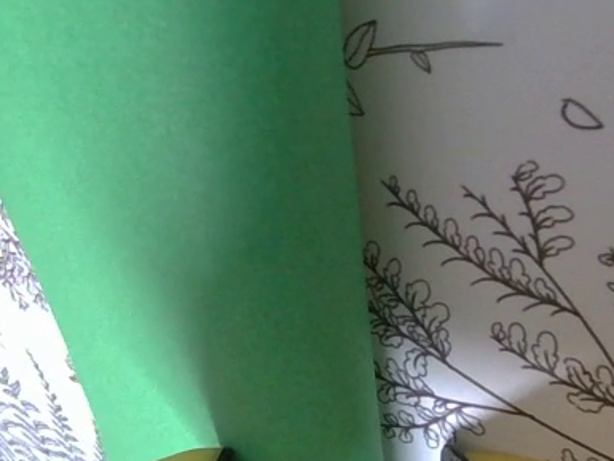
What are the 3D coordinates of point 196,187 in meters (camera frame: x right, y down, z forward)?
(-0.013, -0.005, 0.074)

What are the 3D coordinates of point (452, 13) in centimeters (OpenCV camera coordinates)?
(1.5, -2.2, 6.2)

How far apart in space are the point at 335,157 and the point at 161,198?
2.3cm

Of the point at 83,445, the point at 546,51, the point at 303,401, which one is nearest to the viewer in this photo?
the point at 546,51

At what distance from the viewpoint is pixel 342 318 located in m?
0.08

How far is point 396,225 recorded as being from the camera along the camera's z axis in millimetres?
78

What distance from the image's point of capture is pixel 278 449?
89 millimetres

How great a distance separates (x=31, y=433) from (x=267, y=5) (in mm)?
188

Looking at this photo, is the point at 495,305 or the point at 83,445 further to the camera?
the point at 83,445

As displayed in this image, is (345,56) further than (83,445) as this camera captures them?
No

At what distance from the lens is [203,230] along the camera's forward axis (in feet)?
0.25

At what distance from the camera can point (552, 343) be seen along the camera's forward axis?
7.1cm

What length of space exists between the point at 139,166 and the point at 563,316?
5.4 centimetres

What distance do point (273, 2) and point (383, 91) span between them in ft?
0.05

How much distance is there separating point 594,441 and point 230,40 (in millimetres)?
63

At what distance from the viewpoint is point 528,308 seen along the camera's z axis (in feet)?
0.23

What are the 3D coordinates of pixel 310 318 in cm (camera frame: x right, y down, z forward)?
(0.0, 1.1, 7.8)

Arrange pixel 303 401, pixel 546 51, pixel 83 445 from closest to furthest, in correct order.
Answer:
pixel 546 51, pixel 303 401, pixel 83 445

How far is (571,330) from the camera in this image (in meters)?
0.07

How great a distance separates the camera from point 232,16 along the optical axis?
6.3 cm

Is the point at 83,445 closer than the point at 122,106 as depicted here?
No

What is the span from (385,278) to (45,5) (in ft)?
0.18

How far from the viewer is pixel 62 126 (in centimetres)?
8.5
